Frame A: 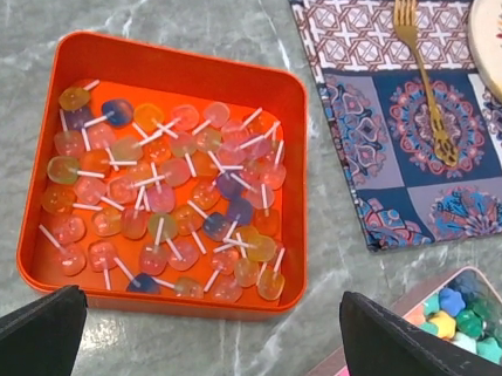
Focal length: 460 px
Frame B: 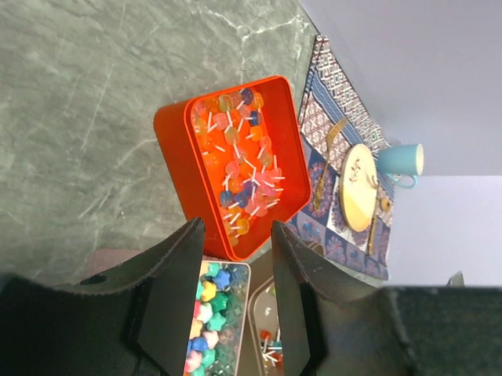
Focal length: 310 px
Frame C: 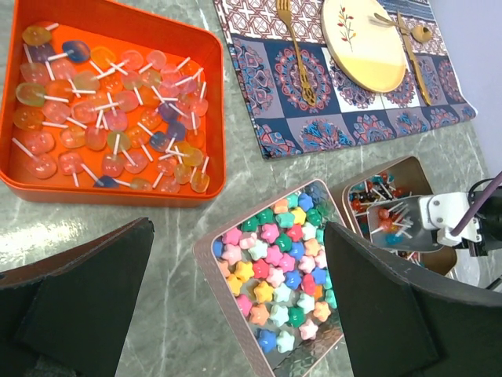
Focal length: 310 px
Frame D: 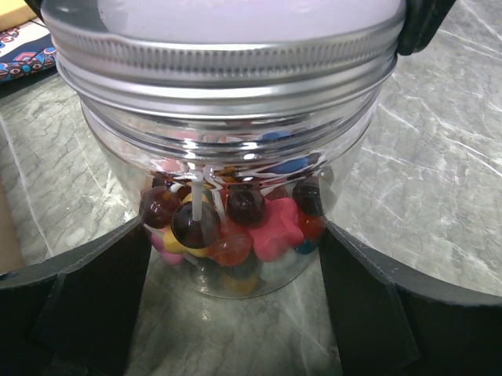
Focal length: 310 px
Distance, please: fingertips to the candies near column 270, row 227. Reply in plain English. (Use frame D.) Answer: From the fingertips, the distance to the candies near column 270, row 227 comes to 59 mm.
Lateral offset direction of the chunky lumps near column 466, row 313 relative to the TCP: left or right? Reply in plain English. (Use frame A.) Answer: Relative to my fingers, the chunky lumps near column 466, row 313 is on my right.
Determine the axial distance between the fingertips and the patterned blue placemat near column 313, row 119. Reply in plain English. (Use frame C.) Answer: The approach-axis offset between the TCP and the patterned blue placemat near column 313, row 119 is 294 mm.
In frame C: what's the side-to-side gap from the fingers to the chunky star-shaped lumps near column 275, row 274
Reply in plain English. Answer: The side-to-side move that centers the gripper on the chunky star-shaped lumps near column 275, row 274 is 34 mm right.
